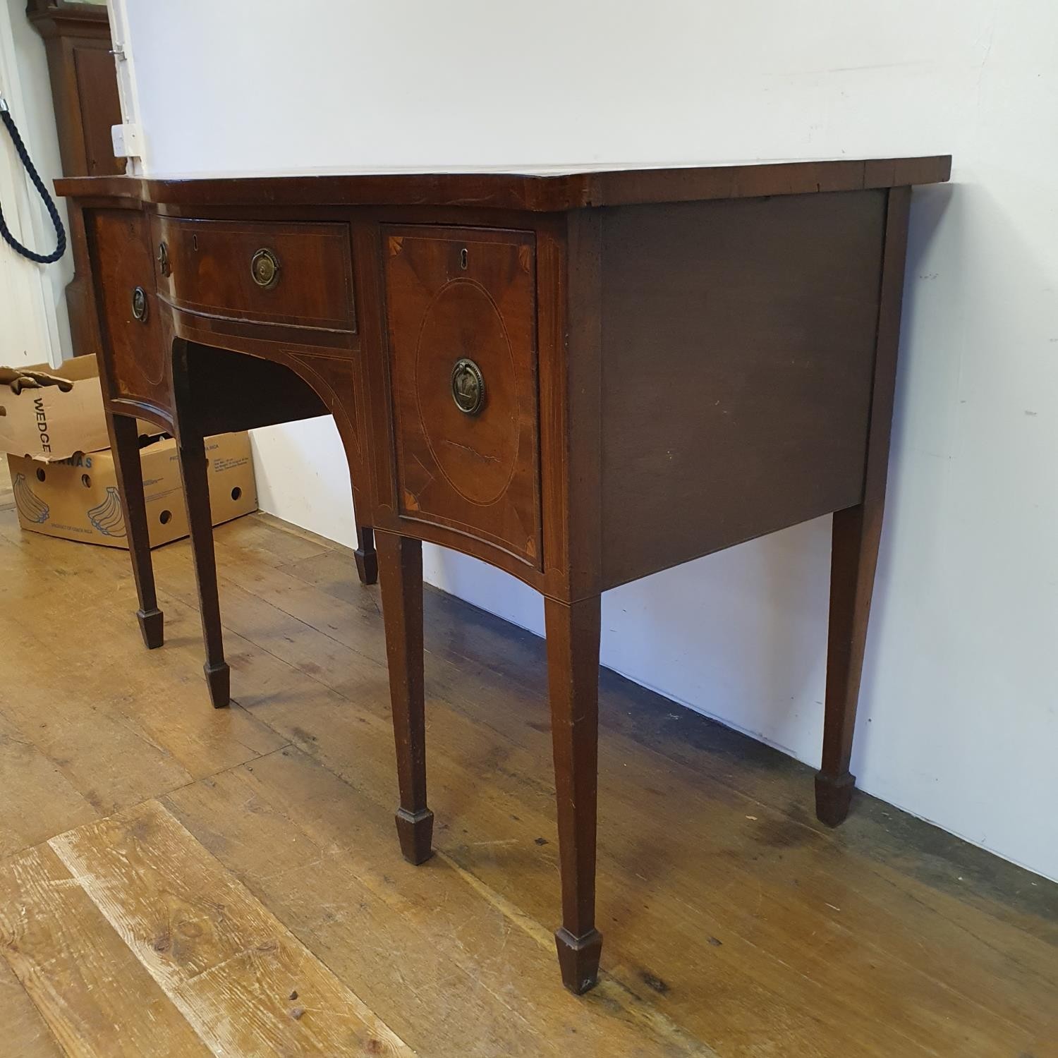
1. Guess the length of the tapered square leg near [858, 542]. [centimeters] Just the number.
89
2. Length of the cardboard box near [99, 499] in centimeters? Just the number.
56
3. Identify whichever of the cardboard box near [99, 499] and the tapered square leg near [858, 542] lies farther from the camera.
cardboard box
